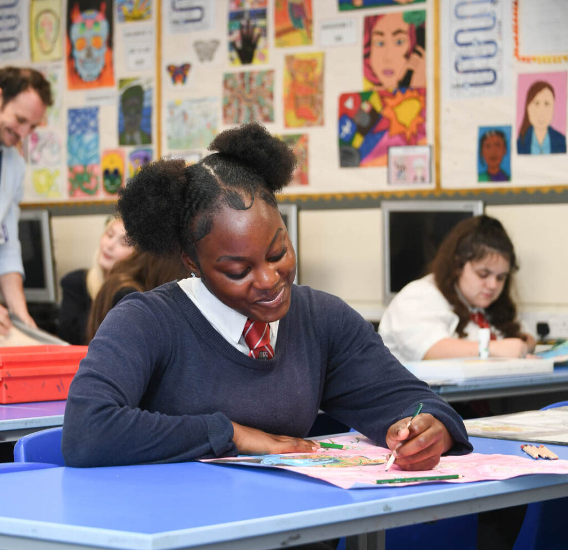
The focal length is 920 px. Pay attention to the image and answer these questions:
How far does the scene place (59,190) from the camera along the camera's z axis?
496cm

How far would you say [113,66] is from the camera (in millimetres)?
4824

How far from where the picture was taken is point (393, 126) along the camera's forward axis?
4078 millimetres

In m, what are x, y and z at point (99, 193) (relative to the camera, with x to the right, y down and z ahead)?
(-0.97, -0.43, 4.85)

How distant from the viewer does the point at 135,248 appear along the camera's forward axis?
167 centimetres

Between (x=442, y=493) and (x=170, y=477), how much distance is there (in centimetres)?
36

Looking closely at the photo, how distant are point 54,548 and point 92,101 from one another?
4190 mm

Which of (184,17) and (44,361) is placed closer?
(44,361)

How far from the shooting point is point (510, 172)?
3.86 m

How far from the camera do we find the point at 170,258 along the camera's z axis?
170 cm

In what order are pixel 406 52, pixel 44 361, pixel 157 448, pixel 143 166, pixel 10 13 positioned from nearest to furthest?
pixel 157 448 < pixel 143 166 < pixel 44 361 < pixel 406 52 < pixel 10 13

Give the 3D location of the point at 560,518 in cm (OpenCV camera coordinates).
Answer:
(49, 43, 165)

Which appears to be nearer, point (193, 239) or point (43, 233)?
point (193, 239)

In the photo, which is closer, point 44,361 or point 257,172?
point 257,172

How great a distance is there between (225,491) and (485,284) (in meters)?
2.43

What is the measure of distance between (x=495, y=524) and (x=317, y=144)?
2.31 m

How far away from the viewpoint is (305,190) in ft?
14.1

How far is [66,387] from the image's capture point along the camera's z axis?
2.32 m

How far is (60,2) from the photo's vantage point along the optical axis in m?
4.96

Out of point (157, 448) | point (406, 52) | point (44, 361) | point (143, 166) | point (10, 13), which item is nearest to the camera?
point (157, 448)

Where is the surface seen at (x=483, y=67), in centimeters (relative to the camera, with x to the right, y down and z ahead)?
(85, -88, 392)

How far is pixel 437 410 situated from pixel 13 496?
2.23 feet

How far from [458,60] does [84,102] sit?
205 cm
